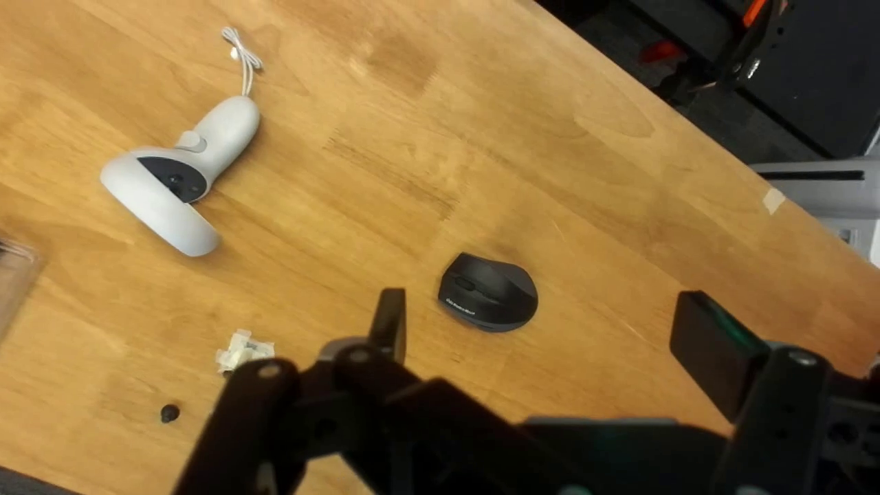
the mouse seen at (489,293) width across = 6.7 cm
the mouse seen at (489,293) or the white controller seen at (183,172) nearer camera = The white controller
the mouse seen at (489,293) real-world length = 10.0 cm
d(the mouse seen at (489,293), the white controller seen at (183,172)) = 28.1 cm
